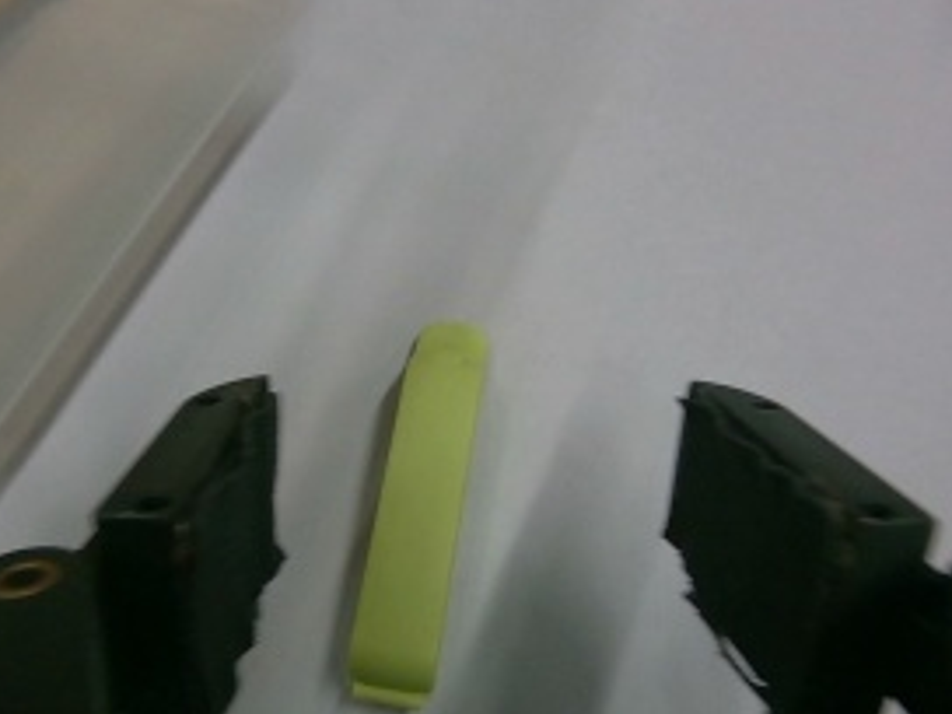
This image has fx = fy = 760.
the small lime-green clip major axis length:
6.3 centimeters.
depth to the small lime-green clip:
11.4 centimeters.
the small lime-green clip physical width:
1.4 centimeters.
